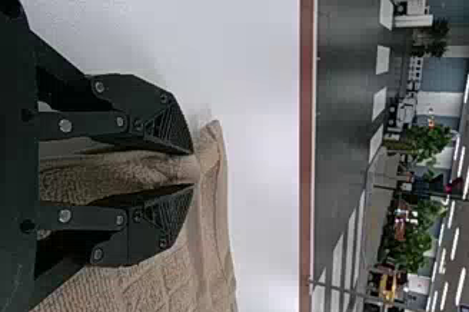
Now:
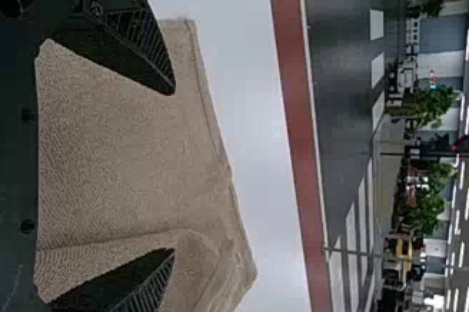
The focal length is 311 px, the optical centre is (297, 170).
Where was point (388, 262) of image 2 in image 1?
[370, 296]
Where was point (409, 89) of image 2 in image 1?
[408, 124]
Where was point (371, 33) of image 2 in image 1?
[376, 68]
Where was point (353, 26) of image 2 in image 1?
[360, 60]
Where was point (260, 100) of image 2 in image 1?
[277, 182]
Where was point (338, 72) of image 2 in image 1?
[341, 103]
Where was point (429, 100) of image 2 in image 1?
[426, 138]
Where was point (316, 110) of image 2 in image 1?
[316, 140]
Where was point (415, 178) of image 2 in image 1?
[405, 211]
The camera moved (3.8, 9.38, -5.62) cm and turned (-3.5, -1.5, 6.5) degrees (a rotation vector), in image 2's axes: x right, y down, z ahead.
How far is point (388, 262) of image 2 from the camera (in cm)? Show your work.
Match in image 1: (370, 296)
Lens distortion: small
Corrected for the turn = (370, 296) rotated by (3.5, 1.5, -6.5) degrees = (390, 266)
Shift in y = 266 - 262 = 4 px, too small to triangulate
Depth by eye: about 800.7 cm
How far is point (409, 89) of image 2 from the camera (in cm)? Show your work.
Match in image 1: (408, 124)
Lens distortion: small
Corrected for the turn = (408, 124) rotated by (3.5, 1.5, -6.5) degrees = (412, 91)
Shift in x = 412 - 409 = 3 px, too small to triangulate
Depth by eye: about 889.3 cm
